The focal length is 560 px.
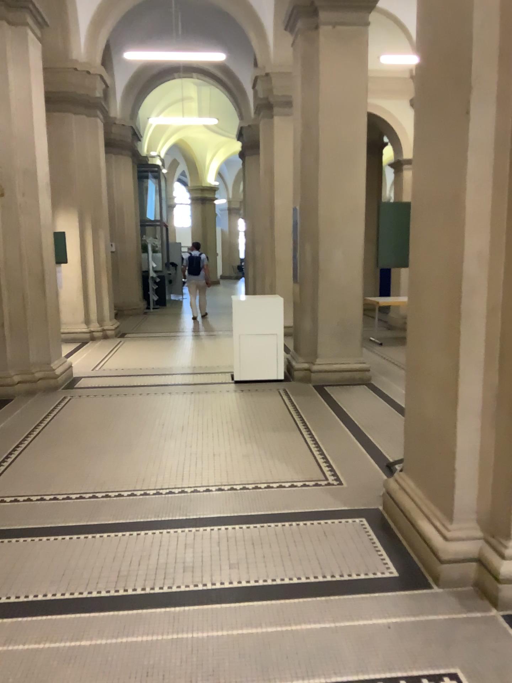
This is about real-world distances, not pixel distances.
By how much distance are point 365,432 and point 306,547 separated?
187cm

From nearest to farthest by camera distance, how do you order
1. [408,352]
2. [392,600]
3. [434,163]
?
[392,600]
[434,163]
[408,352]

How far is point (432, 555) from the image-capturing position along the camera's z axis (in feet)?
8.66

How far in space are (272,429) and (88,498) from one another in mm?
1747

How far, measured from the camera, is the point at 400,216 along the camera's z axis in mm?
3475

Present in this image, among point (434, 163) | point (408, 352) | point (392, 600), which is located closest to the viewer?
point (392, 600)

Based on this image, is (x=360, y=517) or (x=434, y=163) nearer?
(x=434, y=163)

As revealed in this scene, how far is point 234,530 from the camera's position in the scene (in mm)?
3098

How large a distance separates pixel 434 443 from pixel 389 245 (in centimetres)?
127

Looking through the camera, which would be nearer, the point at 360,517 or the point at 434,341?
the point at 434,341

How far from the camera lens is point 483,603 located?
95.8 inches

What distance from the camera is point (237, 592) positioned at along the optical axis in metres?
2.52

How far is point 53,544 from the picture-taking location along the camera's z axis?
2.98 metres

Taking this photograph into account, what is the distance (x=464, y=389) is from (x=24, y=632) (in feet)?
6.89

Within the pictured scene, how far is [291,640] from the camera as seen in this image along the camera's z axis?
221 centimetres

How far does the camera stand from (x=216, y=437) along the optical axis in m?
4.62

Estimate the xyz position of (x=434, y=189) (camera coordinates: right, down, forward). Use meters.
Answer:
(0.88, -0.70, 2.75)

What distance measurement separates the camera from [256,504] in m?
3.42

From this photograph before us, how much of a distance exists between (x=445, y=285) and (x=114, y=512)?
226 centimetres

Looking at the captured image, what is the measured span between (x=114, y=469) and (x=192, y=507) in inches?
33.2

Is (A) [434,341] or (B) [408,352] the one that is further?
(B) [408,352]

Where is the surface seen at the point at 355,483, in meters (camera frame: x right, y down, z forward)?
(0.66, 0.98, 3.71)

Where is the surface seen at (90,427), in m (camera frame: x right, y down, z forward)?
(-1.42, 0.80, 4.88)
